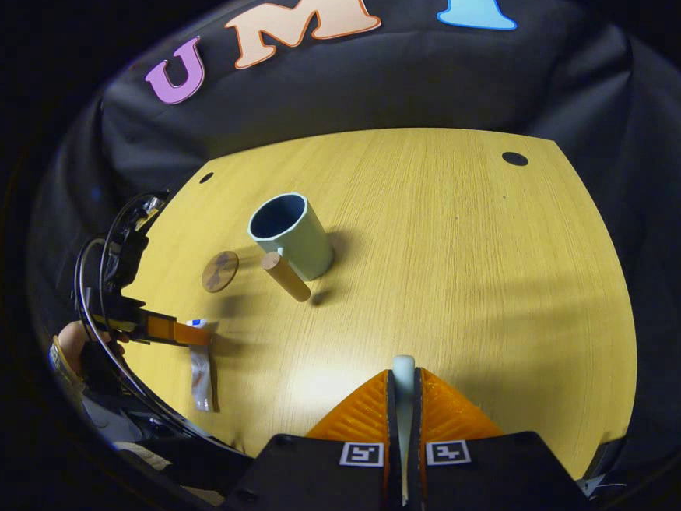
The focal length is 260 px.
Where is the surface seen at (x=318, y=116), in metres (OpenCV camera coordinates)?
(-0.082, -0.405, 0.557)

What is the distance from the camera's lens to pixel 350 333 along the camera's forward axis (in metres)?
0.27

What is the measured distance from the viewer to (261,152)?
0.66m

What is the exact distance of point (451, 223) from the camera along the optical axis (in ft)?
1.05

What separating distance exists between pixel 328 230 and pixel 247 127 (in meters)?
0.54

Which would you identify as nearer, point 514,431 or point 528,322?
point 514,431

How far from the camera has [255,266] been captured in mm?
386

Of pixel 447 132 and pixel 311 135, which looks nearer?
pixel 447 132

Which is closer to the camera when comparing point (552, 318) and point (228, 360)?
point (552, 318)

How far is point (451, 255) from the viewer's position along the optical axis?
292 millimetres

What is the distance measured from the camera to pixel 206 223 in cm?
51.0

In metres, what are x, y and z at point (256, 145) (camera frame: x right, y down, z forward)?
(-0.282, -0.381, 0.678)

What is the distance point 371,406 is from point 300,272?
0.24 m

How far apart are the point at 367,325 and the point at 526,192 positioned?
345 mm

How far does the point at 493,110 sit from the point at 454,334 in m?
0.56

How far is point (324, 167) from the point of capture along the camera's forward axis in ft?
1.62

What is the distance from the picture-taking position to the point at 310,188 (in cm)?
46.3
